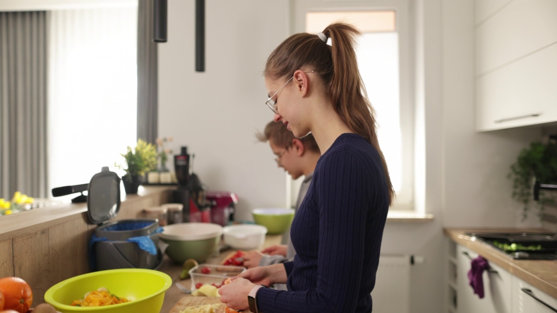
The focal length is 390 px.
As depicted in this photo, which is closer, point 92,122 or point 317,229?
point 317,229

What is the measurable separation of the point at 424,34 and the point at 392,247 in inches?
59.0

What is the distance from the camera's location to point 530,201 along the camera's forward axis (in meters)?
2.61

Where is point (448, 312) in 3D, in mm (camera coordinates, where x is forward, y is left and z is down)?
(2697, -1164, 1069)

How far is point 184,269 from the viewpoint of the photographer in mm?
1647

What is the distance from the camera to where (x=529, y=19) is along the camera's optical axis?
1.99m

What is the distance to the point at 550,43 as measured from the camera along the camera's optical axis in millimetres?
1832

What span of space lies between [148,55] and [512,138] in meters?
2.83

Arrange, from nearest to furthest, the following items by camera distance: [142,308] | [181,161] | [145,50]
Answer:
[142,308]
[181,161]
[145,50]

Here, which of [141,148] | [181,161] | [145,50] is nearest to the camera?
[141,148]

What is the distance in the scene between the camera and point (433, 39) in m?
2.72

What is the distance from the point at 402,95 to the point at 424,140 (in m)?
0.43

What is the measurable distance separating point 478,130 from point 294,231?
86.8 inches

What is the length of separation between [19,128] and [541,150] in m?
4.35

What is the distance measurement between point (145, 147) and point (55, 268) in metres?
0.92

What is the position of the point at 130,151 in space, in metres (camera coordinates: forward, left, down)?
(2.05, 0.77, -0.03)

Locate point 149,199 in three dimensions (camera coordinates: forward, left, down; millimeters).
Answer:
(2166, 710, 236)

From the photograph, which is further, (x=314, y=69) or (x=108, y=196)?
(x=108, y=196)

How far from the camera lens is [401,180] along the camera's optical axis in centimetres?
301

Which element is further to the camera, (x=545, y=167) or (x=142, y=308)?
(x=545, y=167)

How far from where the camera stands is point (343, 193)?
771mm

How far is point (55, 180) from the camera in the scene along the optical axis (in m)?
3.80

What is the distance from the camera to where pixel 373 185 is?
80 cm
